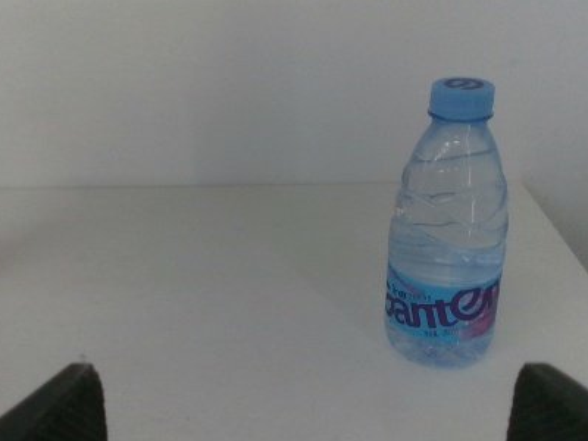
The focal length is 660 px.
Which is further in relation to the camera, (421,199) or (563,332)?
(563,332)

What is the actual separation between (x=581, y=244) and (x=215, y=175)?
37.2 centimetres

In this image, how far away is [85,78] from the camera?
0.593 meters

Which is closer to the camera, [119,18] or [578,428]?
[578,428]

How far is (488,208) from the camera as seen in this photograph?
1.211 ft

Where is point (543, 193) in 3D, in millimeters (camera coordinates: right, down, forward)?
(240, -26, 656)

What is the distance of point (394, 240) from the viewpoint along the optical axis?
15.26 inches

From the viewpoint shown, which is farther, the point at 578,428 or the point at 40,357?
the point at 40,357

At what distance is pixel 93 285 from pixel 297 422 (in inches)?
8.07

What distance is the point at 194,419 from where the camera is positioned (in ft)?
1.180

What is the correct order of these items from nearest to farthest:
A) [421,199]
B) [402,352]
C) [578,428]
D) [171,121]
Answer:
[578,428] → [421,199] → [402,352] → [171,121]

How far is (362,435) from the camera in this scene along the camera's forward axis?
35.1 cm

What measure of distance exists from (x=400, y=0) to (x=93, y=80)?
276 millimetres

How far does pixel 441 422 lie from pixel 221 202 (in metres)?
0.320

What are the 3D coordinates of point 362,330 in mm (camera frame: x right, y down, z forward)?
(45, 72, 435)

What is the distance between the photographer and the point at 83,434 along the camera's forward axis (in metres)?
0.104

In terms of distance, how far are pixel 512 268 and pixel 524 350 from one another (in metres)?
0.103

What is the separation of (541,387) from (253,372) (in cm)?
30.4

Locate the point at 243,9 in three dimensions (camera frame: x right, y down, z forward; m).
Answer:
(-0.043, -0.179, 0.569)

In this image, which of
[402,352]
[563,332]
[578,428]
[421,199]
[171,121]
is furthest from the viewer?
[171,121]

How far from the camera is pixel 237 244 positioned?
540mm

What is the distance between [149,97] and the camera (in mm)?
602

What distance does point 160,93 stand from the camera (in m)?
0.600
